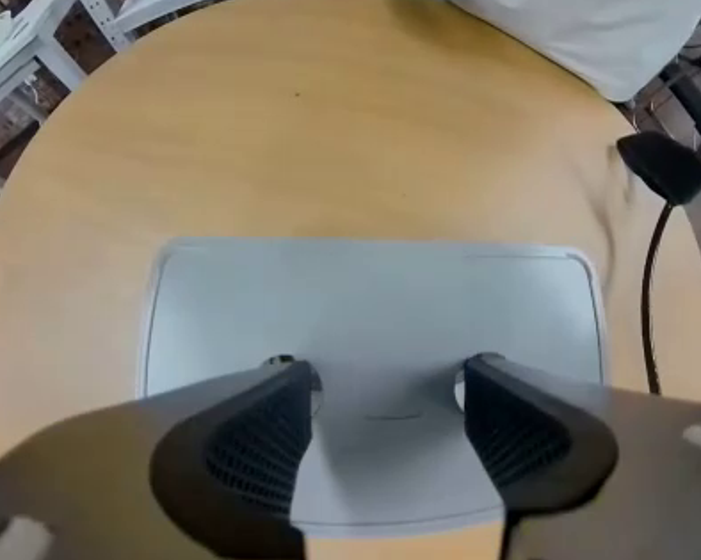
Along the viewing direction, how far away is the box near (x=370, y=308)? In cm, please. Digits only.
10.4
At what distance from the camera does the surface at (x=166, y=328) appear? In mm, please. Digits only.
111
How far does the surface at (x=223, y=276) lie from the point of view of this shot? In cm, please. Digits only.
11.0
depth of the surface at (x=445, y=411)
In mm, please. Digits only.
100
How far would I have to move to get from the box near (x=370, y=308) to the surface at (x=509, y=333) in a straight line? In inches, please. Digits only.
2.3
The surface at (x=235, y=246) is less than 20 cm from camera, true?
yes
